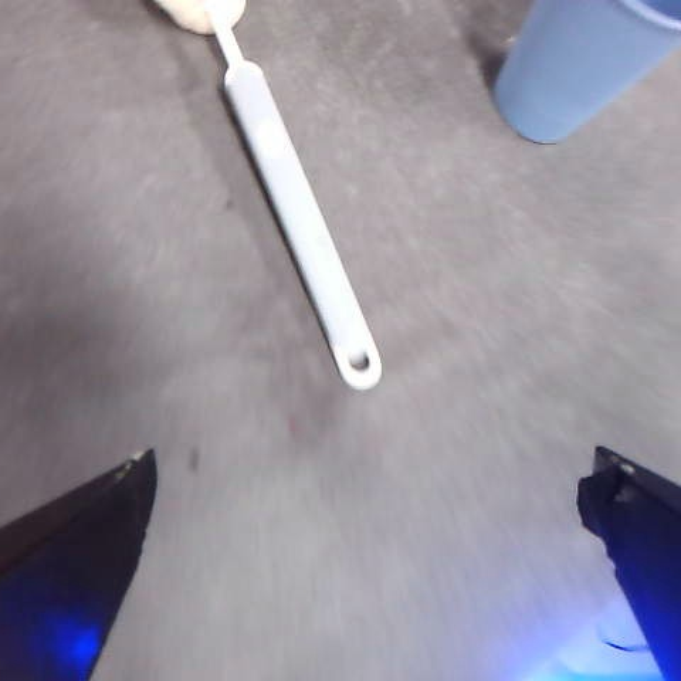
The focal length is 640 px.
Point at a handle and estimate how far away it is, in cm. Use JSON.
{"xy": [352, 344], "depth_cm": 29.1}
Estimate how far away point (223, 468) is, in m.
0.262
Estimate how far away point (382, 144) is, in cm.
34.7
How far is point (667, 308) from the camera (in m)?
0.372
